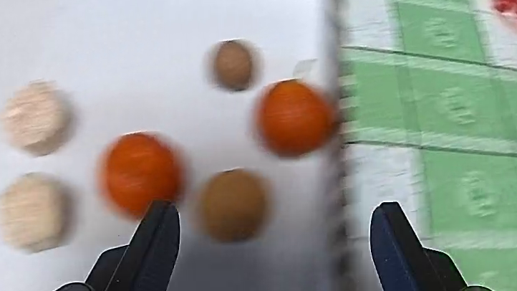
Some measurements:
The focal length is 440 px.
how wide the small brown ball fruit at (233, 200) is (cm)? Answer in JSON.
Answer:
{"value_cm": 2.5}
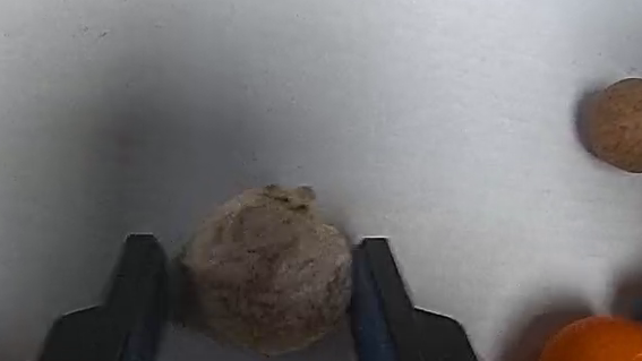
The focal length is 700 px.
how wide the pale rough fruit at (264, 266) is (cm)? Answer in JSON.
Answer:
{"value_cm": 2.8}
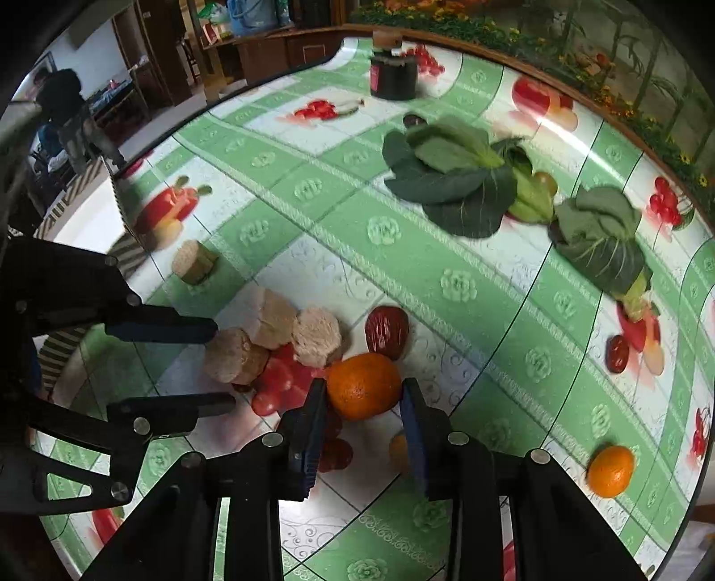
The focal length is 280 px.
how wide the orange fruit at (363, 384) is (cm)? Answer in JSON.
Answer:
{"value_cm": 3.0}
